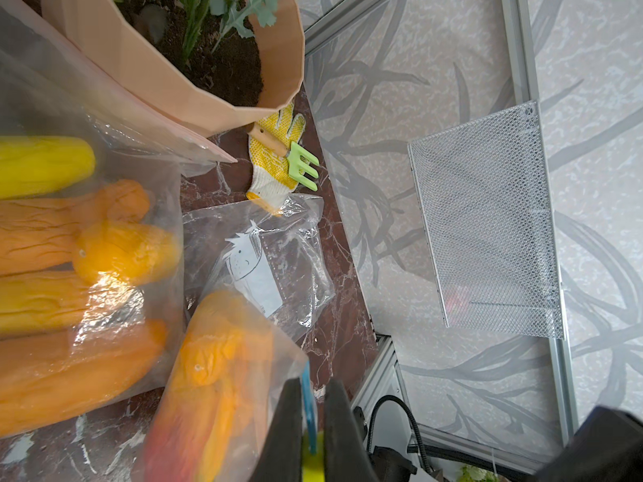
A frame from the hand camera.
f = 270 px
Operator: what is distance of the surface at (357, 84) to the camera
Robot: 0.596 meters
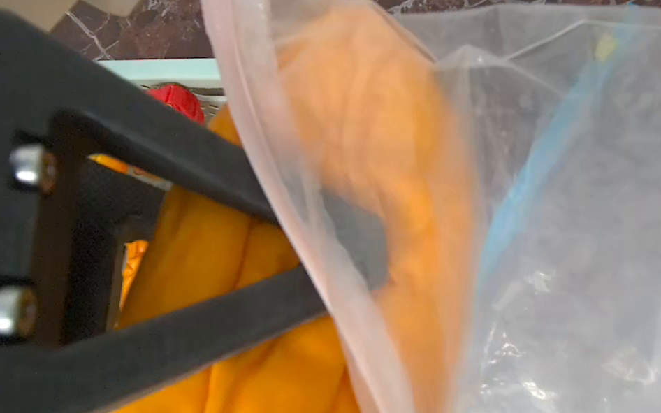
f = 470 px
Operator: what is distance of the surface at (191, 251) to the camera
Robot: 0.115 meters
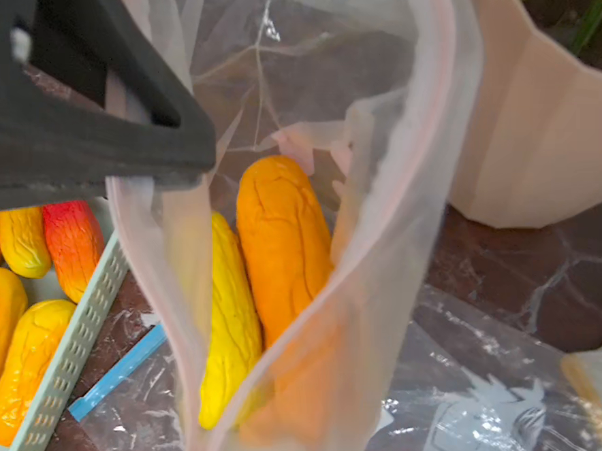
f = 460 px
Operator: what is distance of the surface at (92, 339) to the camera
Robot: 0.367 meters
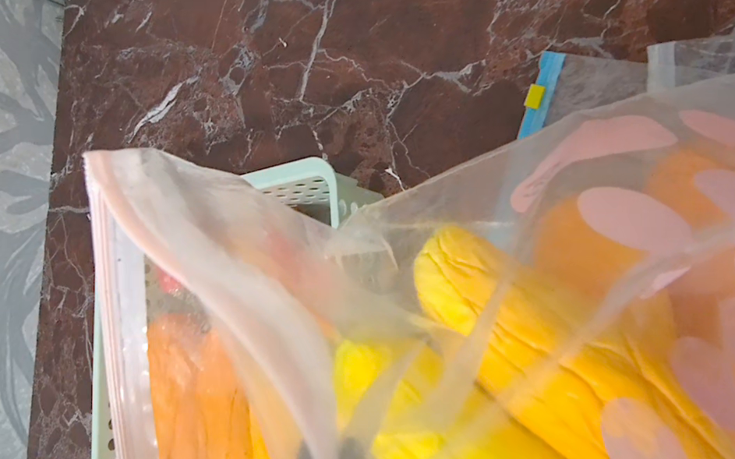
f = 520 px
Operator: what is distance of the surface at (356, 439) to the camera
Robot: 0.094 meters
